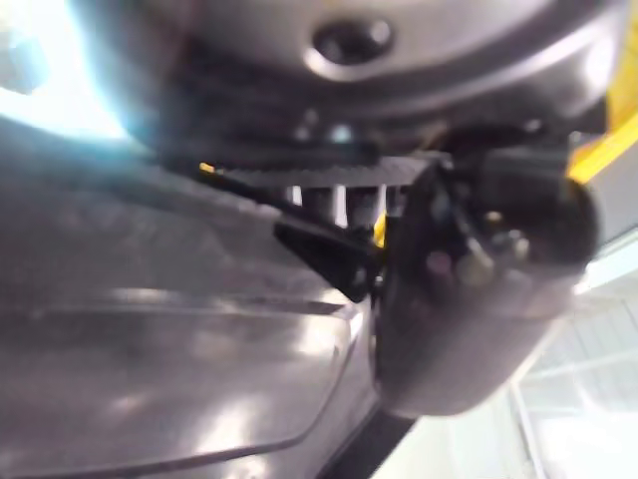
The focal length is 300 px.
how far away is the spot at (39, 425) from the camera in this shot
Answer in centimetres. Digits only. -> 8.2
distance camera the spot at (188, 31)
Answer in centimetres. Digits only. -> 3.9
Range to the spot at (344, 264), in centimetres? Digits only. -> 9.3
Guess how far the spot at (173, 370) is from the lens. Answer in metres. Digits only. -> 0.099
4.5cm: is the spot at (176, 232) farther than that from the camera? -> Yes
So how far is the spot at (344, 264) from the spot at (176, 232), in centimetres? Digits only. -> 4.7
